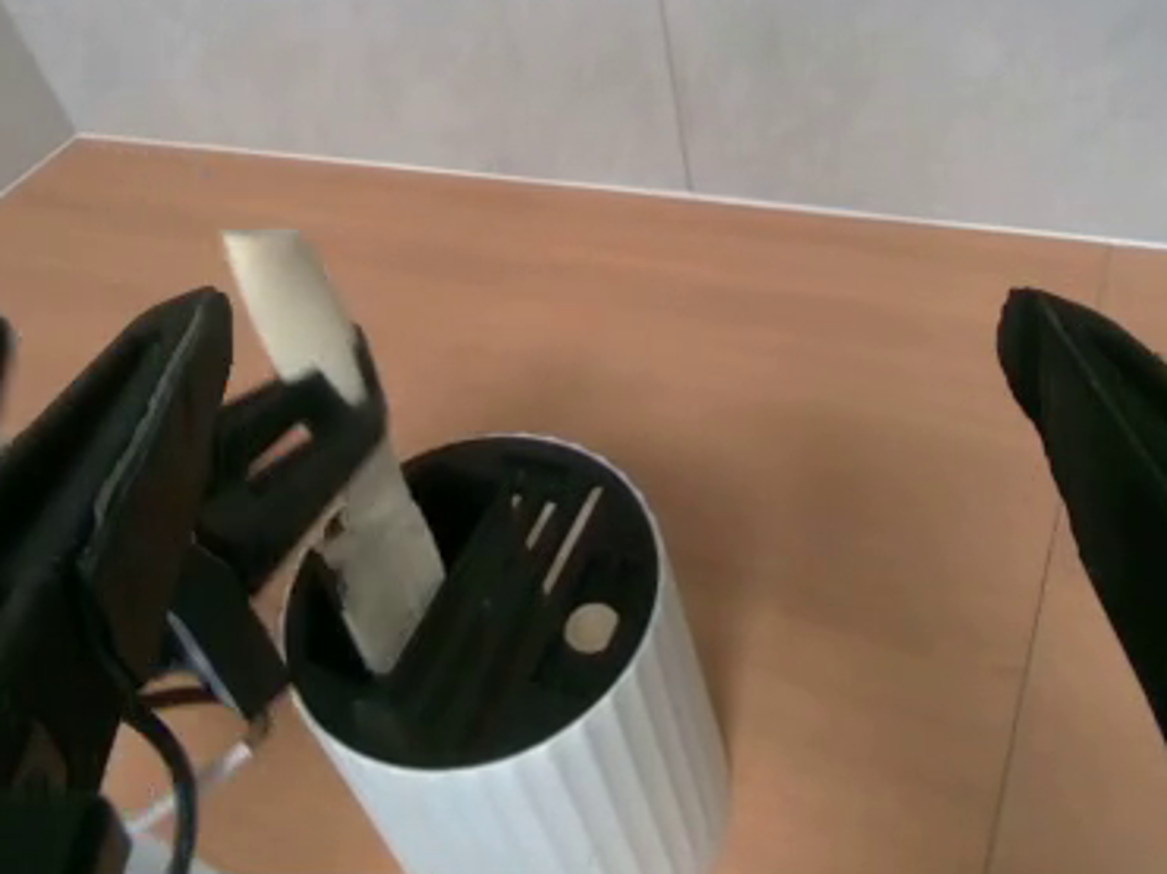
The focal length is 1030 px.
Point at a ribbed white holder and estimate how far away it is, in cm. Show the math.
Position in the image: (602, 803)
Opposite edges: (391, 844), (701, 676)
Size in pixels = sqrt((701 - 391)^2 + (844 - 676)^2) = 353 px
Physical size: about 12.8 cm
Distance = focal length * physical size / size in pixels = 1030 * 12.8 / 353 = 37.3 cm
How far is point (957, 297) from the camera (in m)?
0.711
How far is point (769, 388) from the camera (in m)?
0.691
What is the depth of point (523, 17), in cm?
82.3
